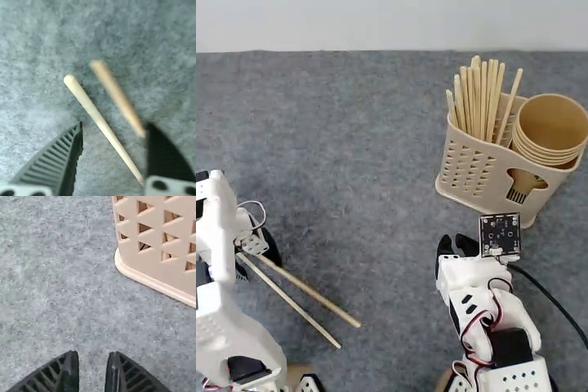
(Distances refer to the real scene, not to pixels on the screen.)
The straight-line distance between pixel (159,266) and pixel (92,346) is 65 millimeters.
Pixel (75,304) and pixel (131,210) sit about 75 millimeters from each other.
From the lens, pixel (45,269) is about 233 millimeters away.
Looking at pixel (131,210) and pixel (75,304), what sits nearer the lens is pixel (131,210).
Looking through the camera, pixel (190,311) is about 199 millimeters away.
